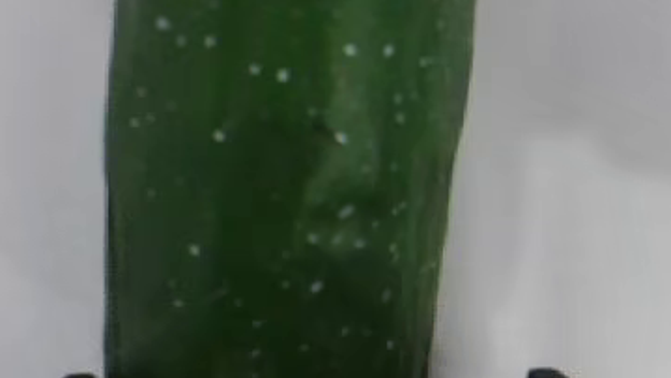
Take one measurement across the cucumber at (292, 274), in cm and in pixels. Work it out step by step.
Actual size: about 4.1 cm
Endpoints: (107, 258), (437, 287)
Size in the image = sqrt((437 - 107)^2 + (287 - 258)^2) = 331 px
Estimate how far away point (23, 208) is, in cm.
15.5
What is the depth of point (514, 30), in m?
0.135
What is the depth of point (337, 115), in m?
0.100
